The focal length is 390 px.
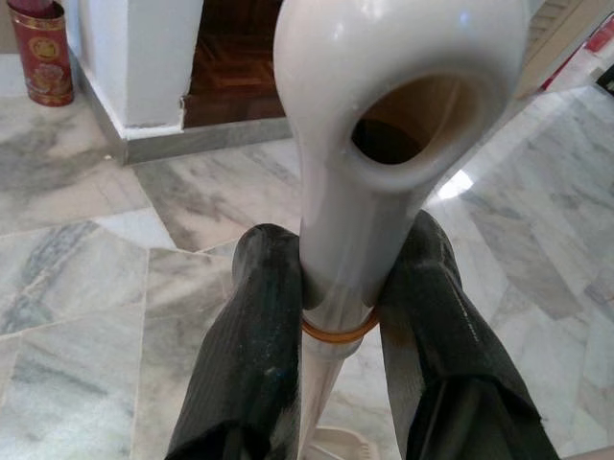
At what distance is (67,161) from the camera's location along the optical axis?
35.88 inches

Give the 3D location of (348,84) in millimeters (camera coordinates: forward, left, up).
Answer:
(70, -7, 26)

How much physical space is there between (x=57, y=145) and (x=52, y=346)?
1.632ft

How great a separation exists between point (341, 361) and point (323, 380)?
0.038 ft

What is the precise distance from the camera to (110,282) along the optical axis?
792mm

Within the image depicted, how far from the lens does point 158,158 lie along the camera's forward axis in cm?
101.3

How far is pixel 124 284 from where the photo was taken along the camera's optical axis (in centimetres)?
79.9

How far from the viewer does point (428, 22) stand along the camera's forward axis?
2.50 inches

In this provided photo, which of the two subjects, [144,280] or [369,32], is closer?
[369,32]

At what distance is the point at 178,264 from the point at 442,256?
851 mm

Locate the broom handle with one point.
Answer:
(385, 145)

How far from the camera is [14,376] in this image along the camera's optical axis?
643 millimetres

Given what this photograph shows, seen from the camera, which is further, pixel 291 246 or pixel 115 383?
pixel 115 383

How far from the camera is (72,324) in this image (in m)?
0.72

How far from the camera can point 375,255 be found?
73 millimetres

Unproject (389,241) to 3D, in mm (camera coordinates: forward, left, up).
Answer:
(71, -14, -2)

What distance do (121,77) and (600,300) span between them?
1.70m

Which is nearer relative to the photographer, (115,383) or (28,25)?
(115,383)
